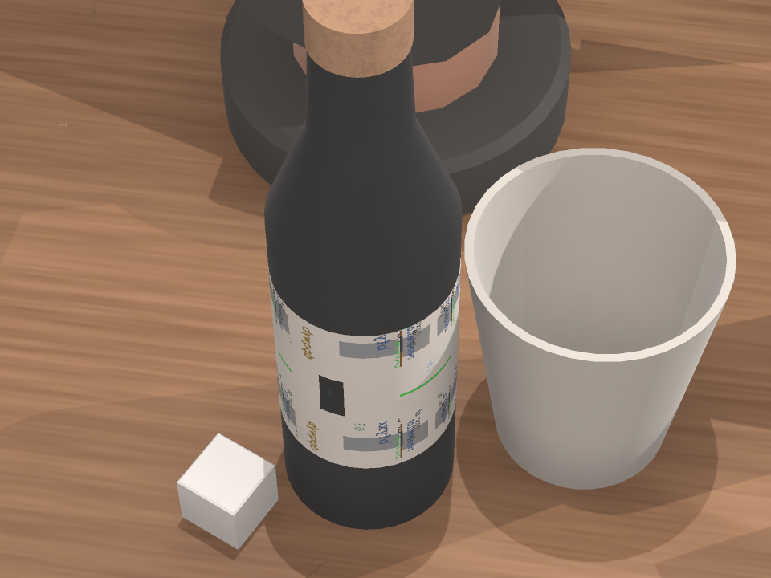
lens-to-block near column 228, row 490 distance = 71.8 cm
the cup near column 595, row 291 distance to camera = 75.6 cm
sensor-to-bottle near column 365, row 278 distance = 62.3 cm
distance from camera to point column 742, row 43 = 87.3 cm
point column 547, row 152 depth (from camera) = 82.9 cm
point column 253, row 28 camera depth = 83.2 cm
